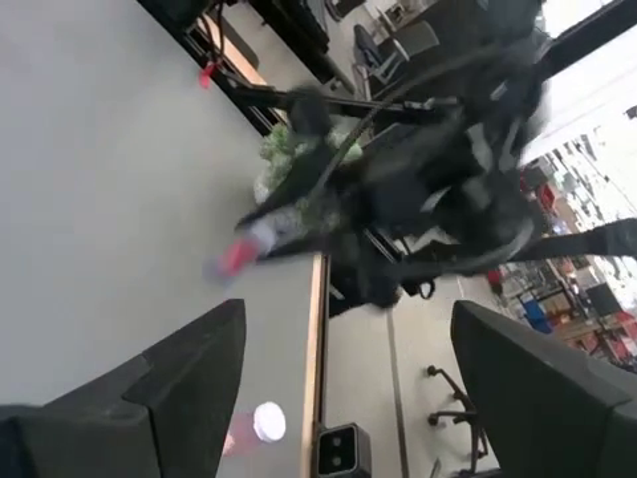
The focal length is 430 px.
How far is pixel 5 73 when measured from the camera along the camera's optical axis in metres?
0.334

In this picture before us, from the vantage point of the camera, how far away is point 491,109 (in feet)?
1.059

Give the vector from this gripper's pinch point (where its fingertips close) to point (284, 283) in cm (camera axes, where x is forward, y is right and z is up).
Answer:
(40.5, -4.9, -3.3)

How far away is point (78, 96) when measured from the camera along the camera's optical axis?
386 millimetres

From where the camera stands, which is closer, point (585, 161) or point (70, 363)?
point (70, 363)

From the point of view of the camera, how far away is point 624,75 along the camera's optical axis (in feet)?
11.829

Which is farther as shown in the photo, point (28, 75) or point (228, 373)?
point (28, 75)

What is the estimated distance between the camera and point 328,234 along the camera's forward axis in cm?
33.1

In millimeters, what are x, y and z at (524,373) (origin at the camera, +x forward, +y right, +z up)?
(76, 37, -24)

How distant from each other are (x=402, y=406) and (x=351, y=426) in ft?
6.930

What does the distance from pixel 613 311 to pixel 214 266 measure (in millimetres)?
4057

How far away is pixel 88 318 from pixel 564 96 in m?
4.417

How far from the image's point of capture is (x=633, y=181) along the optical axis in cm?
384.3

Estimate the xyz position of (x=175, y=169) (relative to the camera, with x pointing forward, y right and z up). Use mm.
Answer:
(449, -150, 73)

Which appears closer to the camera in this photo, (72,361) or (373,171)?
(72,361)

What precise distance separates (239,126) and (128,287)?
1.115 feet

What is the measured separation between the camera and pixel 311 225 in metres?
0.325

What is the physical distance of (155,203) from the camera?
1.319 feet

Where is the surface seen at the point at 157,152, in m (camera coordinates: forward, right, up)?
(0.439, -0.166, 0.089)

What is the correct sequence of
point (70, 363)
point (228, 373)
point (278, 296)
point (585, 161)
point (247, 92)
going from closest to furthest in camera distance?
1. point (228, 373)
2. point (70, 363)
3. point (278, 296)
4. point (247, 92)
5. point (585, 161)

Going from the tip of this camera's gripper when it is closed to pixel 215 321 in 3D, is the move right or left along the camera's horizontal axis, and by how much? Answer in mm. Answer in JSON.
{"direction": "left", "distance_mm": 30}

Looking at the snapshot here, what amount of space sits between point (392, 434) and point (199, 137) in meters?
2.009

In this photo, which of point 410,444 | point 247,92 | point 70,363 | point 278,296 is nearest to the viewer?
point 70,363

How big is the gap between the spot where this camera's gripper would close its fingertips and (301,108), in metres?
0.239

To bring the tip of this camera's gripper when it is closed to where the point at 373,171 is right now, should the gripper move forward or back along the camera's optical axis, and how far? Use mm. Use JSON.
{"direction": "forward", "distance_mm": 211}

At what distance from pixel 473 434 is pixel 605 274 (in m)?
1.953

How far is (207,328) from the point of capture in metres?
0.085
